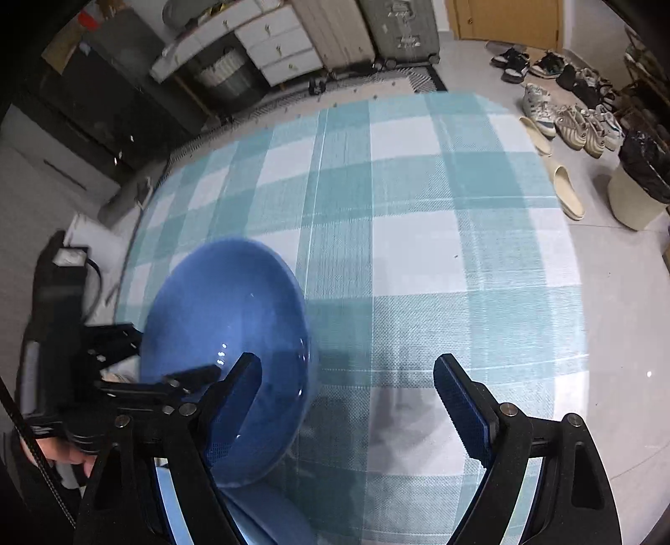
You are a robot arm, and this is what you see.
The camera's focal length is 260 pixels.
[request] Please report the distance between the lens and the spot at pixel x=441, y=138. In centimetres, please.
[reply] 23.3 centimetres
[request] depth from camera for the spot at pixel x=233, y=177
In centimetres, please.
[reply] 32.4 centimetres
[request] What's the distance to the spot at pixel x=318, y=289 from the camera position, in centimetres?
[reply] 22.6 centimetres
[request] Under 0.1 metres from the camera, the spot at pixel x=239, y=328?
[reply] No
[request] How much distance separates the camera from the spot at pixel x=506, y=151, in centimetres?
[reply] 20.5 centimetres
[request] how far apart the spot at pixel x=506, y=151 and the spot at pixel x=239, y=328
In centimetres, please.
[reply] 32.0 centimetres
